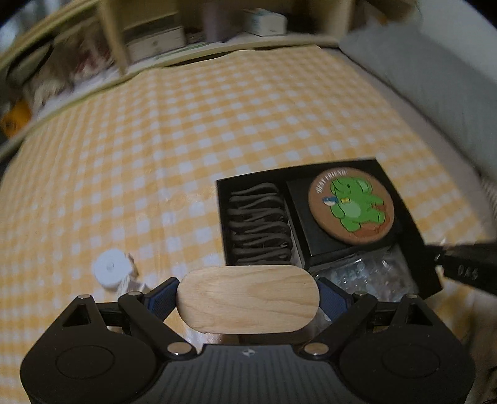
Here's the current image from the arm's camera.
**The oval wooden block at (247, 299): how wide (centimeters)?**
4.1 cm

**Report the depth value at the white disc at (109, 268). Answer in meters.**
0.245 m

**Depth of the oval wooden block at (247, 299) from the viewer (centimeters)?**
12.9 cm

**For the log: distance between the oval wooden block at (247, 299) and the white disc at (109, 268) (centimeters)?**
20.5 cm

